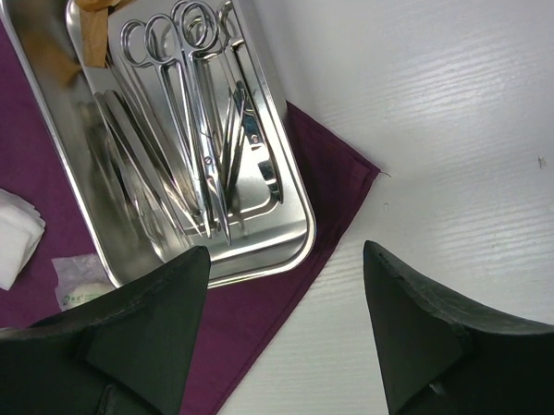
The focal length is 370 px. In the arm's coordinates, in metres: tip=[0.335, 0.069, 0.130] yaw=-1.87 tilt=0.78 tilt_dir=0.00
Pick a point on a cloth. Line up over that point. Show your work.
Cloth: pixel (245, 313)
Going straight down, the gripper lands at: (332, 214)
Gap right in the picture ≈ -0.068 m
Gap up in the picture ≈ -0.079 m
Picture right, in the arm's axes = (cos(yaw), sin(yaw)) = (cos(-1.87), sin(-1.87)) = (-0.295, -0.956)
Picture up, in the arm's axes = (-sin(yaw), cos(yaw)) = (0.956, -0.295)
Move = gap right * picture right + gap up * picture up = -0.068 * (-0.295, -0.956) + (-0.079) * (0.956, -0.295) = (-0.055, 0.088) m
Target = tip + move = (0.335, 0.069) + (-0.055, 0.088) = (0.280, 0.157) m
Length of the move = sqrt((-0.055)^2 + 0.088^2) = 0.104 m
Lined up to begin with (within 0.02 m)? 0.104 >= 0.02, so no
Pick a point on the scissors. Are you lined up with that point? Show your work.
Scissors: pixel (198, 149)
Going straight down, the gripper lands at: (332, 214)
Gap right in the picture ≈ -0.094 m
Gap up in the picture ≈ 0.044 m
Picture right, in the arm's axes = (cos(yaw), sin(yaw)) = (cos(-1.87), sin(-1.87)) = (-0.295, -0.956)
Picture up, in the arm's axes = (-sin(yaw), cos(yaw)) = (0.956, -0.295)
Move = gap right * picture right + gap up * picture up = -0.094 * (-0.295, -0.956) + 0.044 * (0.956, -0.295) = (0.070, 0.077) m
Target = tip + move = (0.335, 0.069) + (0.070, 0.077) = (0.405, 0.146) m
Length of the move = sqrt(0.070^2 + 0.077^2) = 0.104 m
Lined up (within 0.02 m)? 0.104 >= 0.02, so no
